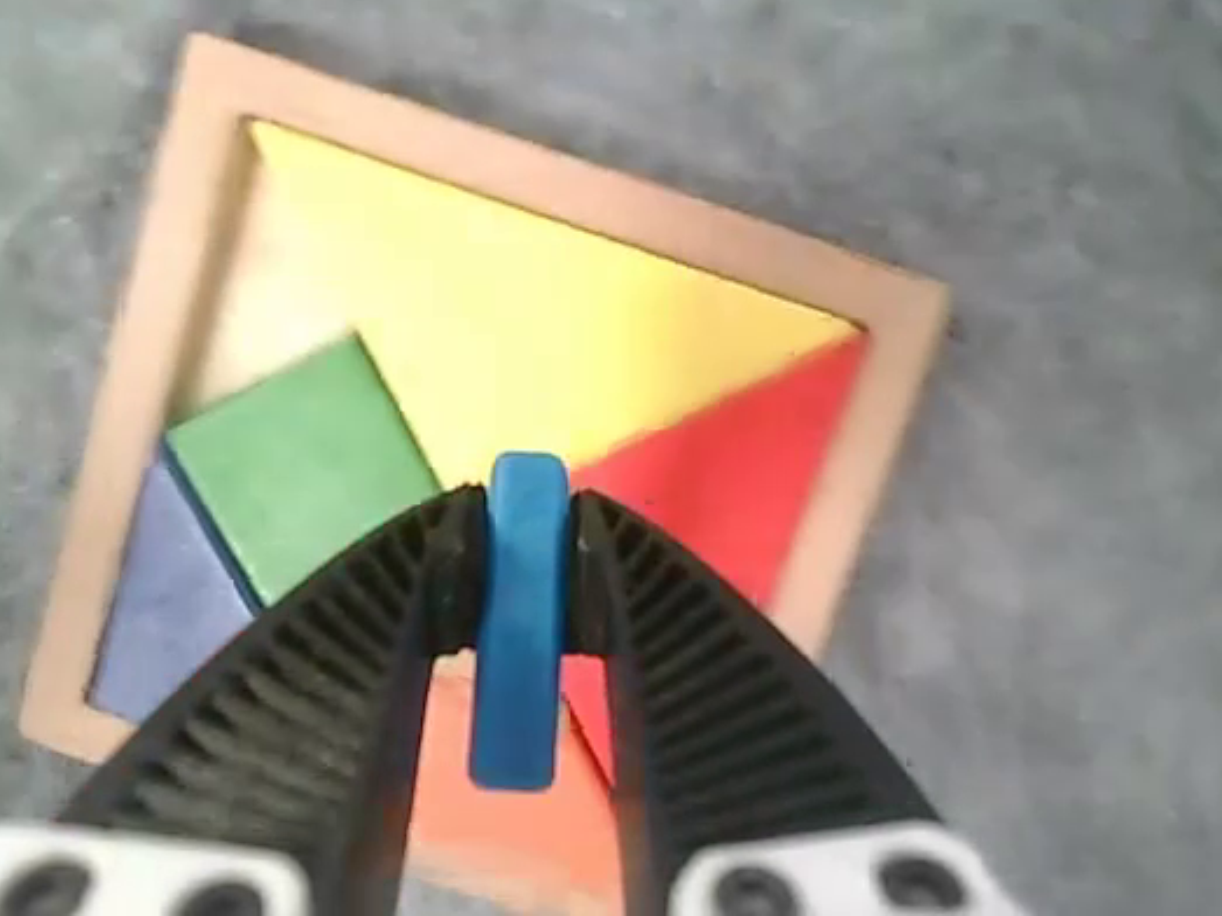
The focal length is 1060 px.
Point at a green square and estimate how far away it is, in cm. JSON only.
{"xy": [302, 461], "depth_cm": 17.5}
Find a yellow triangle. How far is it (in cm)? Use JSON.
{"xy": [519, 330], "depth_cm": 17.0}
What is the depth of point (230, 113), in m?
0.170
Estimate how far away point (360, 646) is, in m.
0.097
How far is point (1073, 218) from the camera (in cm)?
16.8
